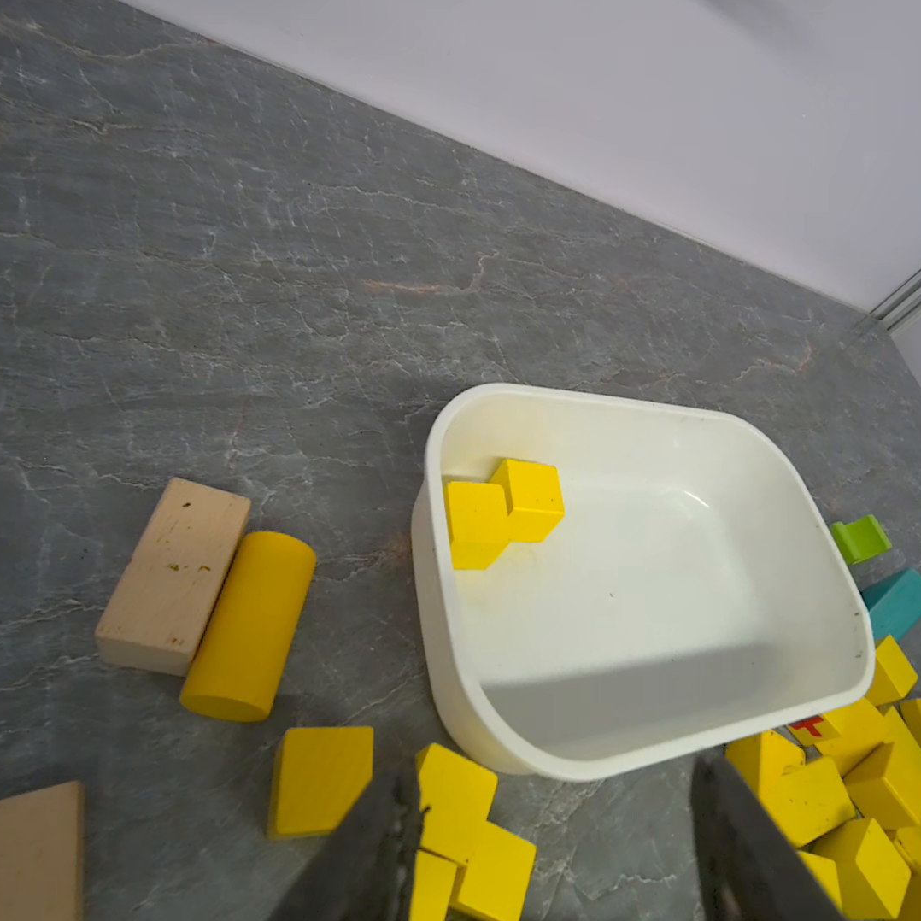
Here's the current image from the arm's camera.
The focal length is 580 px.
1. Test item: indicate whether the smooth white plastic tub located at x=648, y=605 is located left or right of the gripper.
right
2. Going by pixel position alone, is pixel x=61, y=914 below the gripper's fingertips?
yes
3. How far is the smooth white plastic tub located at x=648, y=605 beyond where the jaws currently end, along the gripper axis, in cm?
20.3 cm
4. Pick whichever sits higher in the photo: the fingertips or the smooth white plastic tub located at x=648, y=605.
the smooth white plastic tub located at x=648, y=605
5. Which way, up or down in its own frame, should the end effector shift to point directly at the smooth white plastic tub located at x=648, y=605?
down
